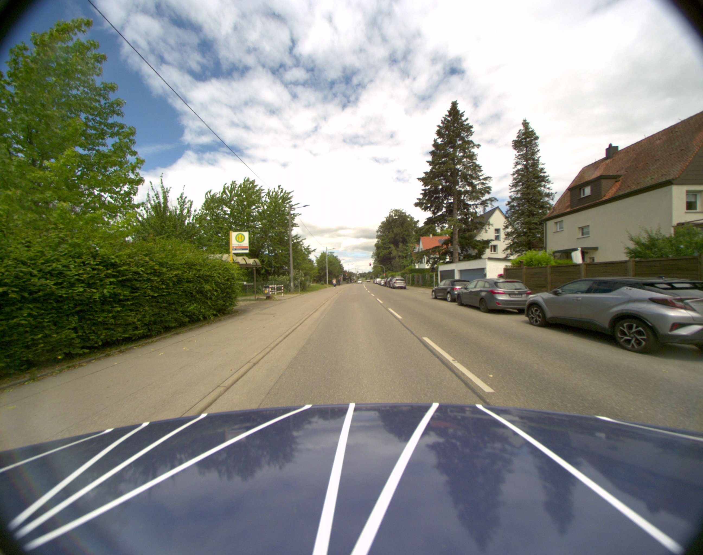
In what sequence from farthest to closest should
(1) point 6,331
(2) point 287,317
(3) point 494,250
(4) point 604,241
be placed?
(3) point 494,250, (4) point 604,241, (2) point 287,317, (1) point 6,331

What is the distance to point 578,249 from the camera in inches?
794

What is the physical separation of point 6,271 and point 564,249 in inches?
1169

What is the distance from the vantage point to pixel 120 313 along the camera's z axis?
5.30 metres

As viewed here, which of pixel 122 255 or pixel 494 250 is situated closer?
pixel 122 255

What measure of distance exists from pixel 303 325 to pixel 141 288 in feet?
15.3

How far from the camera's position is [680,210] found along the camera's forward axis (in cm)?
1425

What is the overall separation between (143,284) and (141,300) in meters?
0.37

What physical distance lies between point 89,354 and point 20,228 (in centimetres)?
263

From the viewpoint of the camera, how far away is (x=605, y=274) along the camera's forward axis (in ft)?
32.3

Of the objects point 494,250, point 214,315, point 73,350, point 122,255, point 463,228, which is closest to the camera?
point 73,350

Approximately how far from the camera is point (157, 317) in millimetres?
6253

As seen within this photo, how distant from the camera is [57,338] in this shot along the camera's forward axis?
13.8 feet

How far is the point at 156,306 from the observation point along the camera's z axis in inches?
244

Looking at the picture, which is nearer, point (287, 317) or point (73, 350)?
point (73, 350)

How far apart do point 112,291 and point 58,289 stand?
924 millimetres

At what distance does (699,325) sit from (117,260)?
11.4m

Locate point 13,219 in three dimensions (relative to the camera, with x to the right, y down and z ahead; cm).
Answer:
(-571, -101, 416)

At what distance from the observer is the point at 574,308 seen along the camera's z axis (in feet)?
20.6

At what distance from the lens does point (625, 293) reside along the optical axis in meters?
5.28

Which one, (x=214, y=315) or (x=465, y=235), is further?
(x=465, y=235)

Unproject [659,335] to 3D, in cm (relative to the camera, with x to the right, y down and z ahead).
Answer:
(561, 101, 452)

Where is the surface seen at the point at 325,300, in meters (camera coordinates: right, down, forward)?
(-1.97, 1.47, 17.50)
